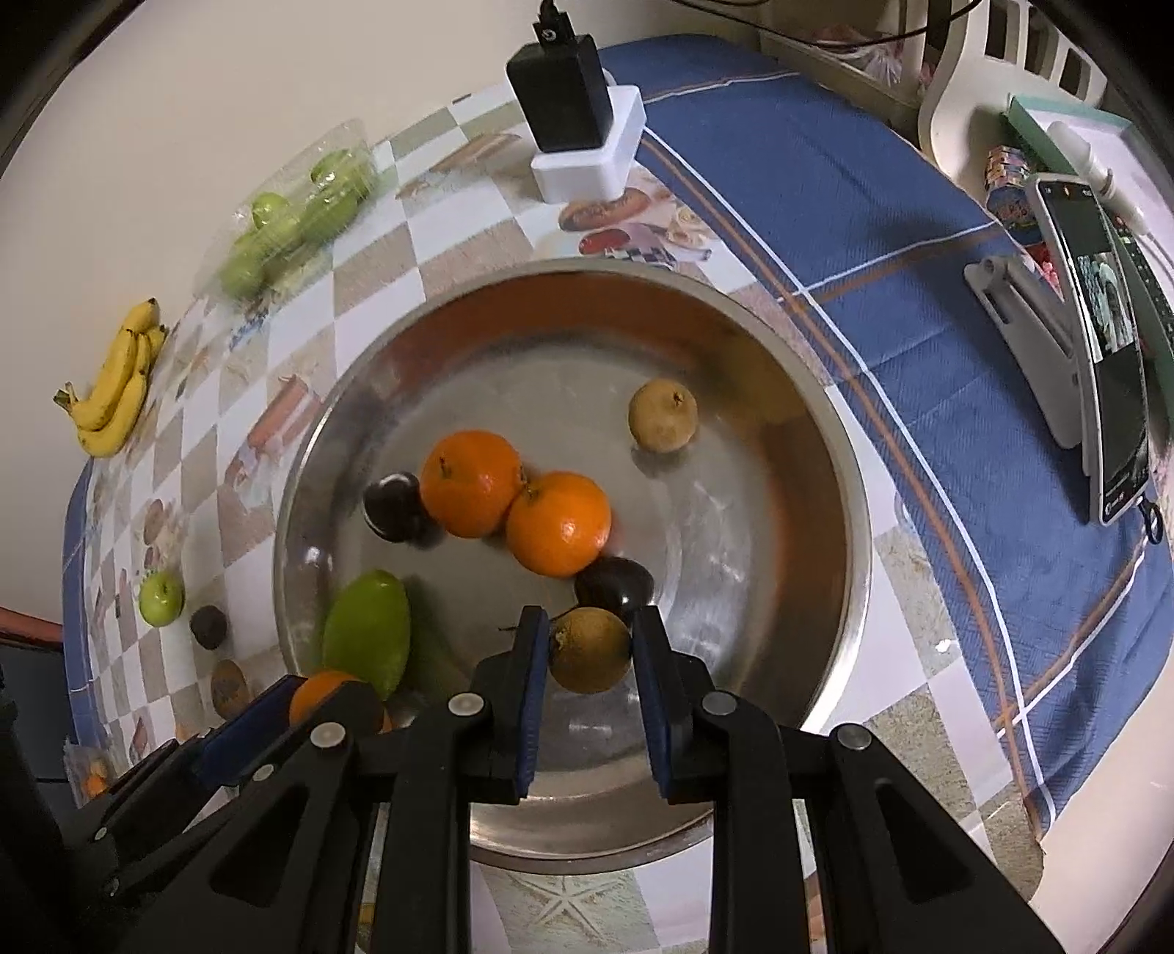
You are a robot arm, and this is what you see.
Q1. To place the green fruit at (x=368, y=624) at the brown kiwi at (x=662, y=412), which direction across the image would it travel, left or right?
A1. right

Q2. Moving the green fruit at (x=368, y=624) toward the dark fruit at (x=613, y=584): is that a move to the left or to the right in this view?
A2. right

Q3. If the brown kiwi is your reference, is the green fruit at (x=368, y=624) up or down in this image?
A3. down

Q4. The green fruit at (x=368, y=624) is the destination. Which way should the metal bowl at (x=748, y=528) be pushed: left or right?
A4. left

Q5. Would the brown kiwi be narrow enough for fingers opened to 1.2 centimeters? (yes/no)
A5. no

